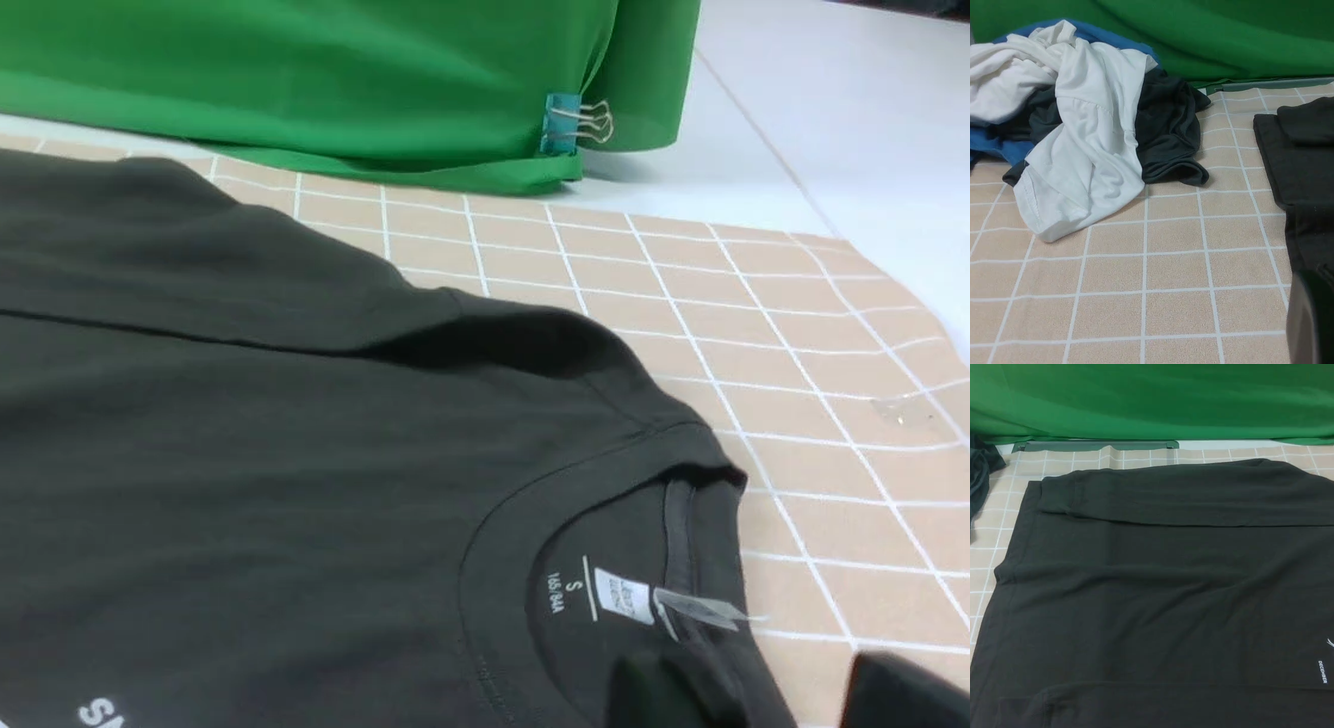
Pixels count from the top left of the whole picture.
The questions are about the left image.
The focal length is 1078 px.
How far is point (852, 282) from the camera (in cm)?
57.7
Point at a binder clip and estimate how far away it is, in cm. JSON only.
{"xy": [574, 120], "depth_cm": 61.5}
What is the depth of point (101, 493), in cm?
36.6
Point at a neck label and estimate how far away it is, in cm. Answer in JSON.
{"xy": [622, 593], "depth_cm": 35.9}
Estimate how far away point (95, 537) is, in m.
0.35
